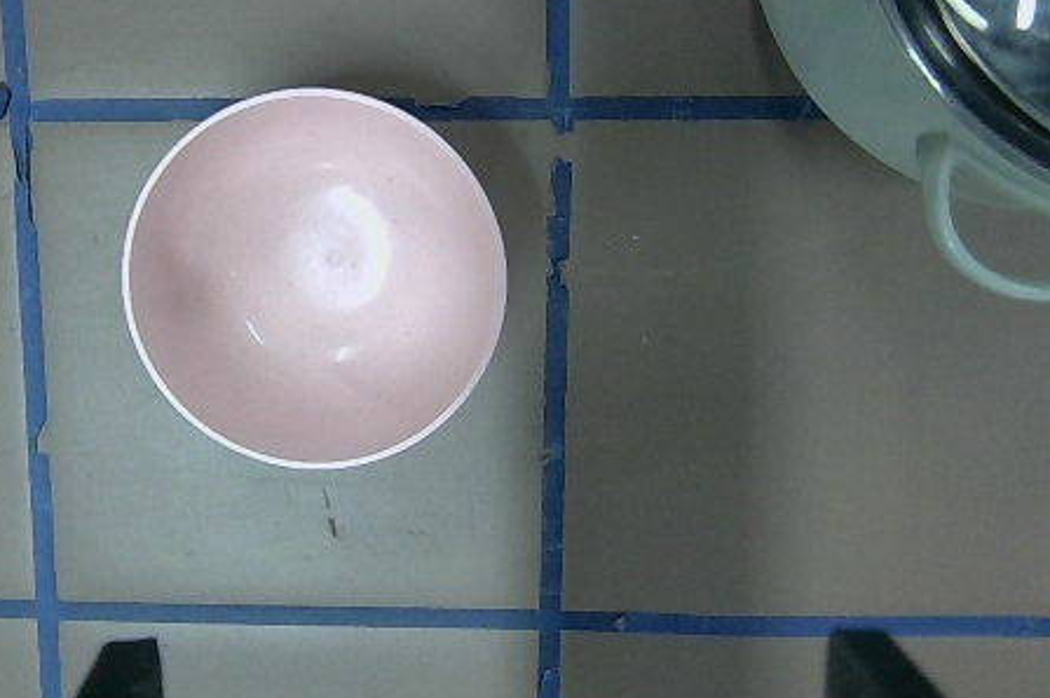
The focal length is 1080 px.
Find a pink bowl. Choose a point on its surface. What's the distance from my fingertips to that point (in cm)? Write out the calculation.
Where the fingertips would meet: at (486, 664), depth: about 16.0 cm
Pink bowl: at (315, 261), depth: about 47.8 cm
Forward = object depth - fingertip depth = 47.8 - 16.0 = 31.8 cm
Right of the fingertips: about -5.2 cm
Down from the fingertips: about -6.2 cm
Total distance = sqrt(forward^2 + right^2 + down^2) = sqrt(31.8^2 + (-5.2)^2 + (-6.2)^2) = 32.8 cm
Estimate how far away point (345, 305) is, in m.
0.479
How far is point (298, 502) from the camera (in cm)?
50.5
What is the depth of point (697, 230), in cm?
47.5
